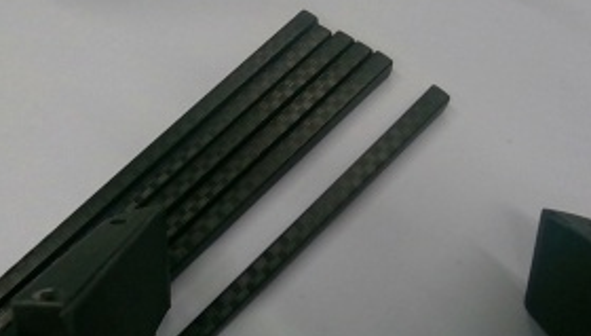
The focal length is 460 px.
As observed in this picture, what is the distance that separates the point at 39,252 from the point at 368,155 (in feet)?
0.269

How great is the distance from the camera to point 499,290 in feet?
0.335

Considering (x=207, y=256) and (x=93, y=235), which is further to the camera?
(x=207, y=256)

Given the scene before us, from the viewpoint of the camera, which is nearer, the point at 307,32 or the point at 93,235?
the point at 93,235

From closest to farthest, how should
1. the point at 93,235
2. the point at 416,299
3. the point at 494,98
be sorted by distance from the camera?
1. the point at 93,235
2. the point at 416,299
3. the point at 494,98

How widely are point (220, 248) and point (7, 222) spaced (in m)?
0.054

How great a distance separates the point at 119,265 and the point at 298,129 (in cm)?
6.3

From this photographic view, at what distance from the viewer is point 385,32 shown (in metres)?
0.142

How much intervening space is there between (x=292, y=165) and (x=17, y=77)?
87 millimetres

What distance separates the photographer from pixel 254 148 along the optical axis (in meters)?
0.118

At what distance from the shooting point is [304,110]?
0.400 feet

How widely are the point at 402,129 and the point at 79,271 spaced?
0.278ft

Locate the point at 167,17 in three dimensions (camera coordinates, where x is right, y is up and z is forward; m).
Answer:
(-0.040, 0.047, 0.147)

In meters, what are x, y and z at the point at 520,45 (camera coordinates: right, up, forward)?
(0.067, 0.036, 0.138)

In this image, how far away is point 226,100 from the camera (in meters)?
0.126

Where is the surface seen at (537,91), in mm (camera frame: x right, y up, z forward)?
(68, 21, 129)

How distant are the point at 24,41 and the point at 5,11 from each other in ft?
0.052

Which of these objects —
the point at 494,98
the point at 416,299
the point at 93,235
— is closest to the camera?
the point at 93,235

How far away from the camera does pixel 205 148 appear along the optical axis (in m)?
0.119

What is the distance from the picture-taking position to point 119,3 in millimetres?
151

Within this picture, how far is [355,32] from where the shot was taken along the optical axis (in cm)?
14.2

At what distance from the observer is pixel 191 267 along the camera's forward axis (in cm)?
10.7

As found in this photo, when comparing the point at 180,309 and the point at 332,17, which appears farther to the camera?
the point at 332,17
